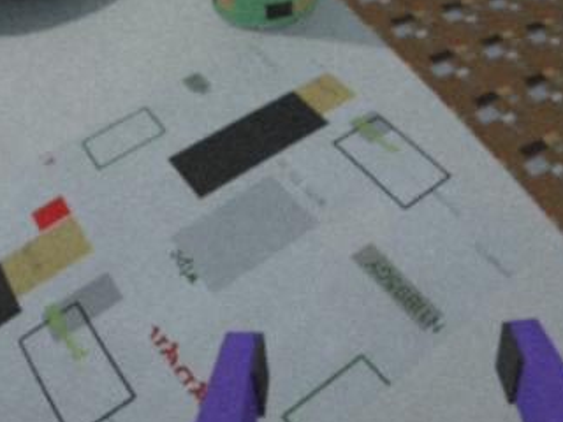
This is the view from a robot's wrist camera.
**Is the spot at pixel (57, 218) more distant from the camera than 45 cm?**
nope

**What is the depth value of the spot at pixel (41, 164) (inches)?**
About 11.6 in.

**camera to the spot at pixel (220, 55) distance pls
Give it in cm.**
It's 34.1 cm away.

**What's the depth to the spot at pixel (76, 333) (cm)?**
The spot at pixel (76, 333) sits about 23.7 cm away.

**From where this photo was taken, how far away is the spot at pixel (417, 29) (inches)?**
It's roughly 71.5 in from the lens.

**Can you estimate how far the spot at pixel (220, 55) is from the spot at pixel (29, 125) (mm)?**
Roughly 125 mm.

